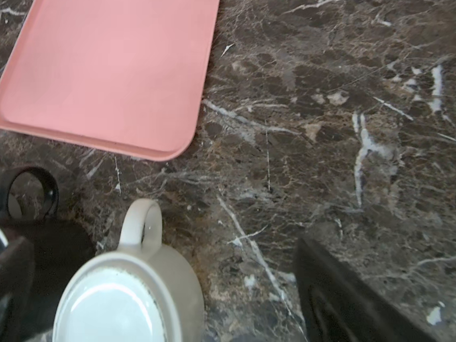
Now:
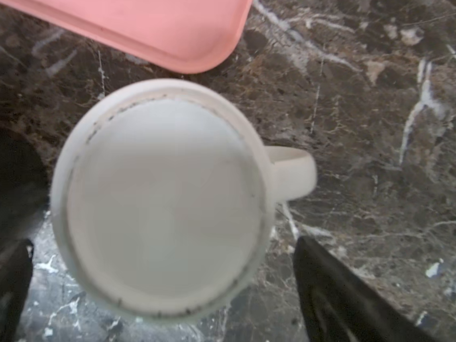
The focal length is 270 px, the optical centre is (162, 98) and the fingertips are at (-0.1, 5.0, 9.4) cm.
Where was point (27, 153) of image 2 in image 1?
[77, 231]
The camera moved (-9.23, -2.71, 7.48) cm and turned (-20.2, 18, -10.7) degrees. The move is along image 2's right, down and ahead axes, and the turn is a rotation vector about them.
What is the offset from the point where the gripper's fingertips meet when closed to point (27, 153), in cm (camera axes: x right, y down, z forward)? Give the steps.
Same point in image 1: (77, 231)
Lens distortion: small
With the camera's turn undone = (77, 231) rotated by (20.2, -18, 10.7) degrees = (-33, 112)
Shift in x = -33 − 27 = -60 px
Pixels from centre = -33 − 162 = -195 px
Depth = (focal length × move right − pixels from centre × move ahead) ÷ shift = (270 × (-9.23) − (-195) × 7.48) ÷ (-60) = (-2492.1 − (-1458.6)) ÷ (-60) = -1033.5 ÷ (-60) = 17.2 cm
Right of the camera ≈ -8.6 cm
Down from the camera ≈ 3.3 cm
From the fingertips = (right, down, depth) − fingertips = (-8.6, 3.3, 17.2) − (-0.1, 5.0, 9.4) = (-8.5, -1.7, 7.8) cm
Is that point where the fingertips would close? no
